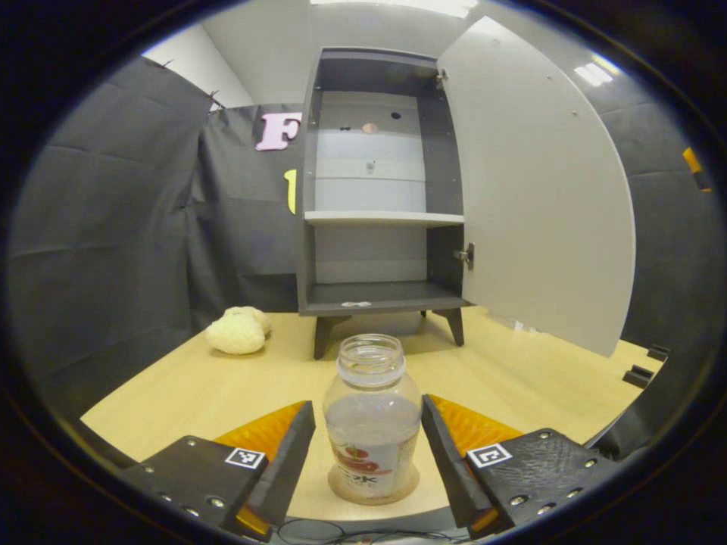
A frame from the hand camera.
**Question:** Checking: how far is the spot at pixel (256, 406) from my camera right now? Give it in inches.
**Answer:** 12.1

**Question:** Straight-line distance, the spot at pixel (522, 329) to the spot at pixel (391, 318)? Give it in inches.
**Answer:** 16.7

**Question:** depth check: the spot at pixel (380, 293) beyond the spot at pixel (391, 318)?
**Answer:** nope

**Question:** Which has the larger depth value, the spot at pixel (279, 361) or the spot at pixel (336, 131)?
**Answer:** spot at pixel (336, 131)

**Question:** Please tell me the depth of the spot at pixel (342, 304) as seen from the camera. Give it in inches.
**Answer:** 19.5

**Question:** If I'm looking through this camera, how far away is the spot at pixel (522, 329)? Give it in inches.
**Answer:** 23.3

